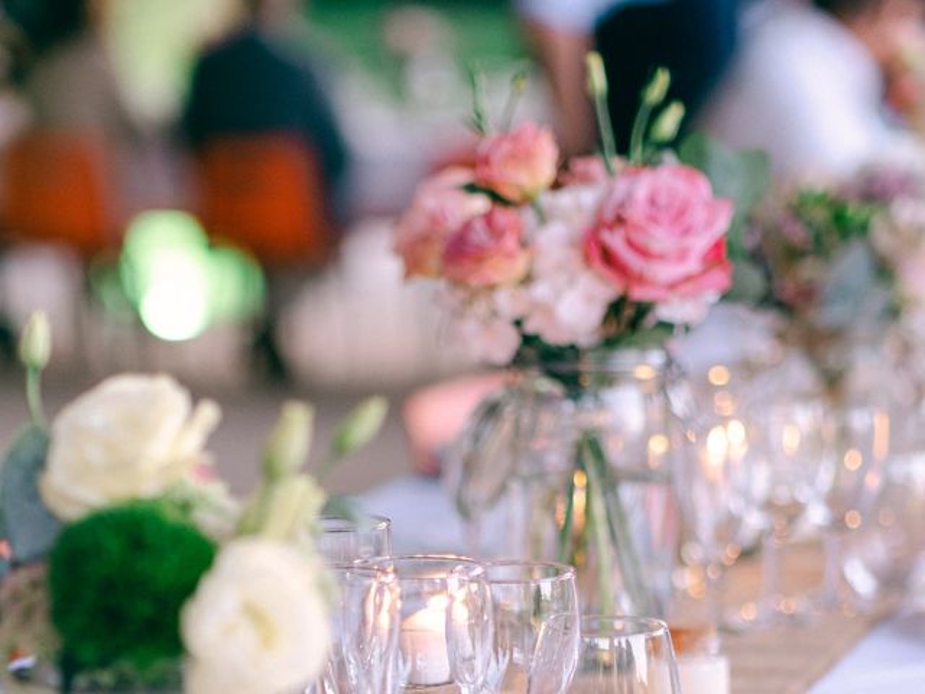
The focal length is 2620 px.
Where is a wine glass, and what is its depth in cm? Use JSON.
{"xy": [785, 487], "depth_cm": 169.5}
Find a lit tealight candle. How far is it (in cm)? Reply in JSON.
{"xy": [427, 644], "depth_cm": 124.6}
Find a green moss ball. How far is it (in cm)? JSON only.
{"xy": [125, 584], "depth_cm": 102.5}
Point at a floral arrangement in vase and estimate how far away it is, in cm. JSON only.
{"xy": [577, 297], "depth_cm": 147.1}
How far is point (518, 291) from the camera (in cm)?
149.1
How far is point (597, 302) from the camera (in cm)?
147.3
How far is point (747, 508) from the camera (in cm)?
168.1
